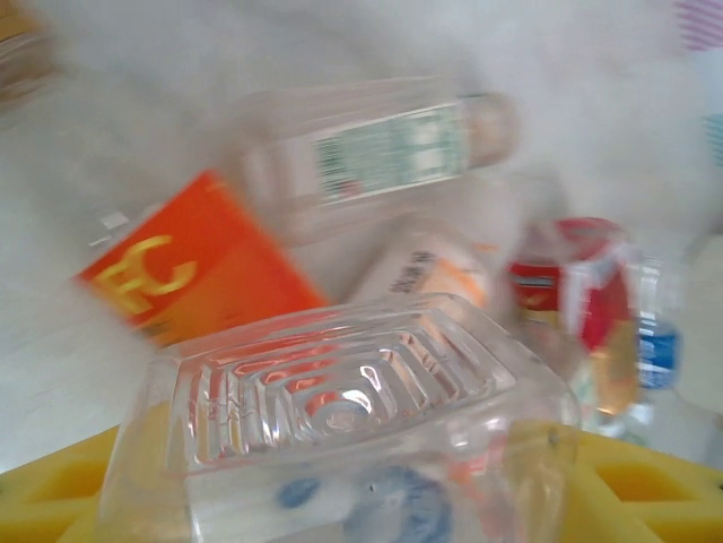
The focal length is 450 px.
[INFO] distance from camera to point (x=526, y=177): 32.5 centimeters
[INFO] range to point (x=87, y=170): 16.6 centimeters
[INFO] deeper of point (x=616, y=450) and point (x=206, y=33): point (x=206, y=33)
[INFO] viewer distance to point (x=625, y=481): 6.7 centimeters
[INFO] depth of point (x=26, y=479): 6.4 centimeters
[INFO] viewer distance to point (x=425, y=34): 25.4 centimeters
